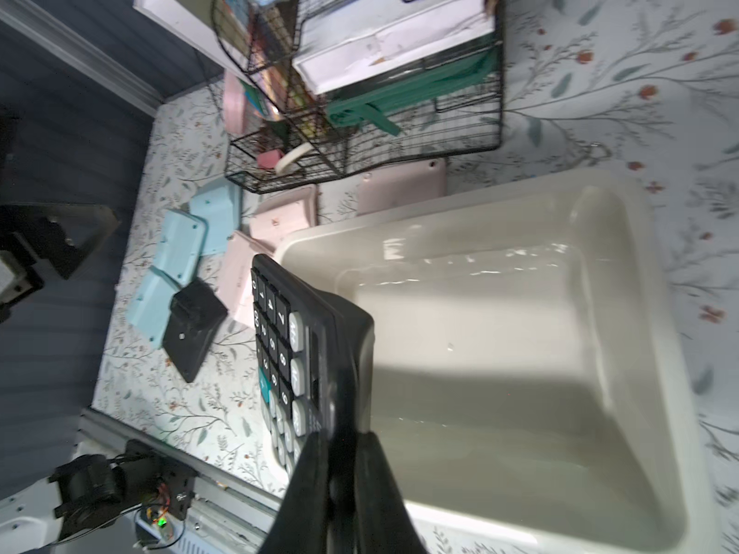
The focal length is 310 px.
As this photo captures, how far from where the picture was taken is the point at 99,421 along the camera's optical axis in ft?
2.094

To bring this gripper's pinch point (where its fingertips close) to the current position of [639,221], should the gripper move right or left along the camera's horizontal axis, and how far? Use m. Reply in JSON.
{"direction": "right", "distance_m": 0.169}

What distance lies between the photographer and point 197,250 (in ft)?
1.851

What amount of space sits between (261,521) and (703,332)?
0.543m

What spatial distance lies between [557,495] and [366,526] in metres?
0.272

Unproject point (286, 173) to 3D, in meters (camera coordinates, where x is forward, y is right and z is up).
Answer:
(0.500, -0.140, 0.160)

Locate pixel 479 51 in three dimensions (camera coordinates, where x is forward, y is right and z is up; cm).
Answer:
(28.0, 9.6, 18.7)

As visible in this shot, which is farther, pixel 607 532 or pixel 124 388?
pixel 124 388

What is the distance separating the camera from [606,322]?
0.284 meters

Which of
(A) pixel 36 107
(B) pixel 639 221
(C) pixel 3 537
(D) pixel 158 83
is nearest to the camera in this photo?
(B) pixel 639 221

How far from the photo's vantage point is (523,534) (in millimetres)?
221

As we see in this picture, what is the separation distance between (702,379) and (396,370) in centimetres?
26.9

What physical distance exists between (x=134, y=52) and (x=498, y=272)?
864 mm

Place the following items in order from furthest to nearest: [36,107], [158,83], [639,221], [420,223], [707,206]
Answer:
[158,83]
[36,107]
[707,206]
[420,223]
[639,221]

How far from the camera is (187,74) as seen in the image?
0.692 m

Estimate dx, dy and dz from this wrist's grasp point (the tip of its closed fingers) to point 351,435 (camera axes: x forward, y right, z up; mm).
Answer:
(-9, 2, 8)

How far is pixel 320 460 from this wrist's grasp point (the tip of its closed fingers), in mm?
19

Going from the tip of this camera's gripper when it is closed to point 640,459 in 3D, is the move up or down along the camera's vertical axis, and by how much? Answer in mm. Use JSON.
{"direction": "down", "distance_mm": 70}

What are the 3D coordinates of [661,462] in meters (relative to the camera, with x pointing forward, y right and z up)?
(0.204, 0.175, -0.104)

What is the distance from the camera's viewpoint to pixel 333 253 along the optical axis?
1.142 feet

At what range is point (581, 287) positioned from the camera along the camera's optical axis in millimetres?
329

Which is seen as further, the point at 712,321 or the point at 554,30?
the point at 554,30

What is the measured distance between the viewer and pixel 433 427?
1.191 feet

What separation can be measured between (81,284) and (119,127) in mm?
367

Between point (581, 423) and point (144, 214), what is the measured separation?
0.889 m

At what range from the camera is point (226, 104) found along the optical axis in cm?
41.9

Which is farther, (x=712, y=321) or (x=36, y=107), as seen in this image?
(x=36, y=107)
